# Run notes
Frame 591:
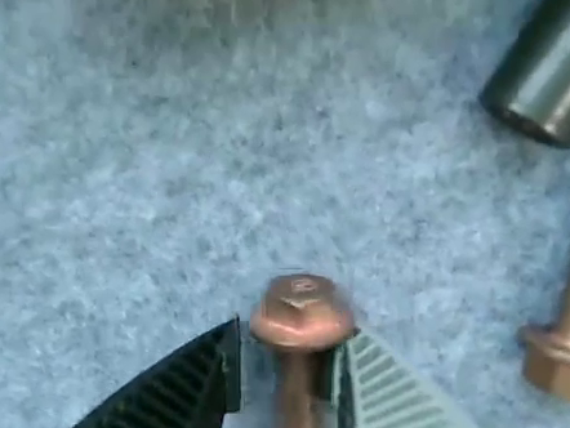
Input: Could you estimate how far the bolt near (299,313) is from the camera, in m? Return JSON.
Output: {"result_m": 0.106}
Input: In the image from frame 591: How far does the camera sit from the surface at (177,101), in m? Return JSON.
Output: {"result_m": 0.111}
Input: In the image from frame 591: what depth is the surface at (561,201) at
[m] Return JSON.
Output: {"result_m": 0.112}
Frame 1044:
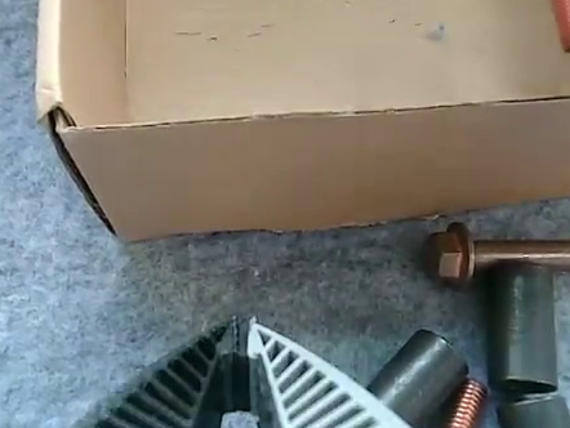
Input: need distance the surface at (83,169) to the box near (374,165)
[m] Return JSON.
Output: {"result_m": 0.069}
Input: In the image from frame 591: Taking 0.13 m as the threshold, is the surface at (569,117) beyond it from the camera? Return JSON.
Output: {"result": false}
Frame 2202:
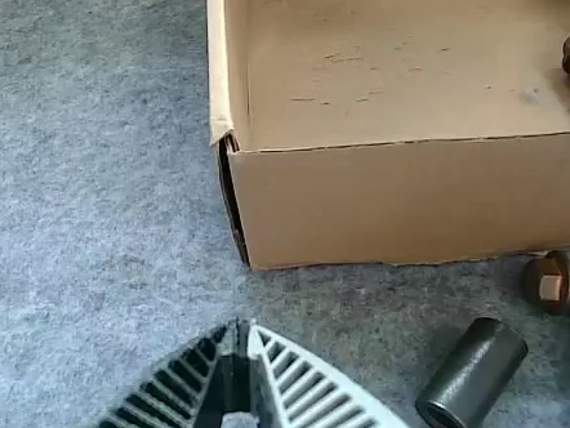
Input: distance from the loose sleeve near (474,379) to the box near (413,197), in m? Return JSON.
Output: {"result_m": 0.055}
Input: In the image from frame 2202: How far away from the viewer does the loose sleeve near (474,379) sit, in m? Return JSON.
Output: {"result_m": 0.167}
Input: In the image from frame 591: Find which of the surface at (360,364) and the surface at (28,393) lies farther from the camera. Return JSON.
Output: {"result": "surface at (28,393)"}
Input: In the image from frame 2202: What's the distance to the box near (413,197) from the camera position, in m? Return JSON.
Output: {"result_m": 0.175}
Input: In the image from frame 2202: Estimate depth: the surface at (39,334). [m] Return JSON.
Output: {"result_m": 0.194}
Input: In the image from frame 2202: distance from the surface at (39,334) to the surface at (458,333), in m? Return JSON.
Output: {"result_m": 0.140}
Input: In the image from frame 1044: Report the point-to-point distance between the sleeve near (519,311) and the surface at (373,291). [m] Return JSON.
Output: {"result_m": 0.040}
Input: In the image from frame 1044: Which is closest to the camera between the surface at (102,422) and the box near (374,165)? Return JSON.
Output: {"result": "surface at (102,422)"}
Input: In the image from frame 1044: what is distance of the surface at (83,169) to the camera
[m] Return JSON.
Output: {"result_m": 0.128}
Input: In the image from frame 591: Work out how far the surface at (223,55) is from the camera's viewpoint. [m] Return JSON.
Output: {"result_m": 0.109}
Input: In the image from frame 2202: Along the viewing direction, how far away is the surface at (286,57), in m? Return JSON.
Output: {"result_m": 0.277}
